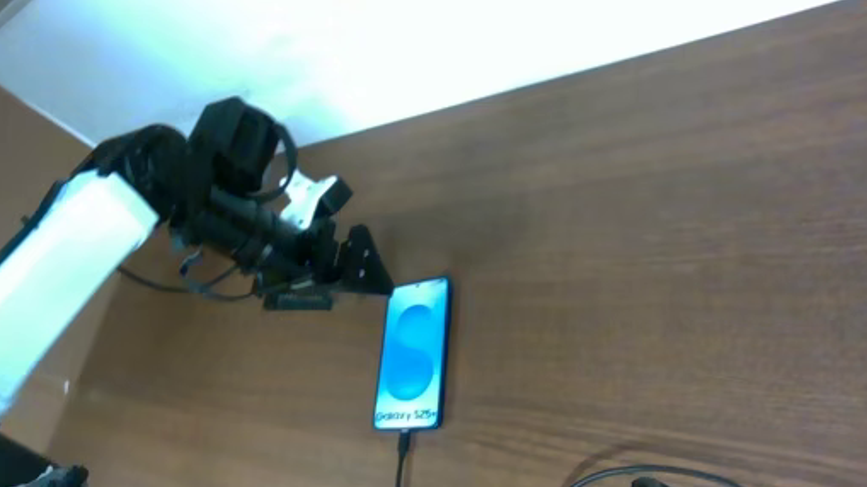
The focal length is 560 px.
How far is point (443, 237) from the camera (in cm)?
61.2
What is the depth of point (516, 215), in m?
0.567
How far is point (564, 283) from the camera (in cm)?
50.4
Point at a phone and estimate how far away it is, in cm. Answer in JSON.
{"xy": [418, 314], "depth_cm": 57.5}
